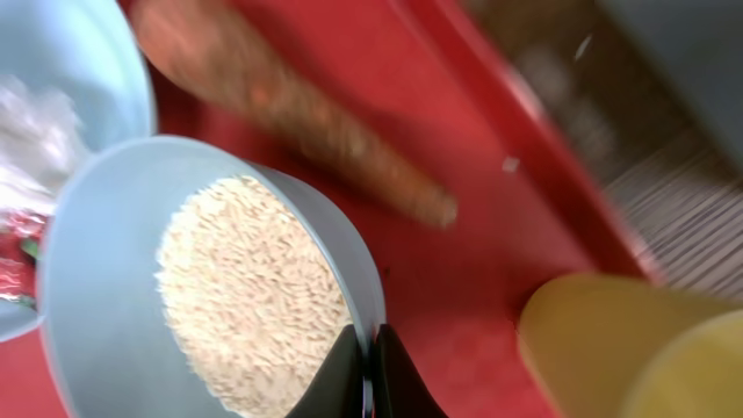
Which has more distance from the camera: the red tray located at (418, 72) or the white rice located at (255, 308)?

The red tray.

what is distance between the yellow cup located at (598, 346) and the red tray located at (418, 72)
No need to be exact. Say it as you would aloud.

One hundred twenty-five millimetres.

